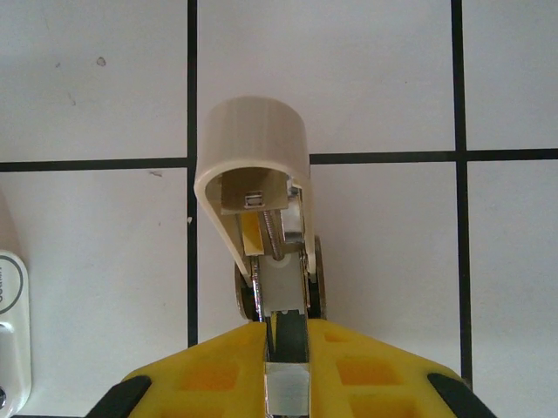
Check: the surface at (554, 125) nearer than 0.1 m to camera? (yes/no)
Answer: no
Depth estimate for the surface at (248, 254), please.
Answer: approx. 0.096 m
What's the depth to the surface at (417, 343)?
Answer: approx. 0.124 m
From where this photo was taken, how far away is the surface at (330, 152)?
Answer: approx. 0.128 m
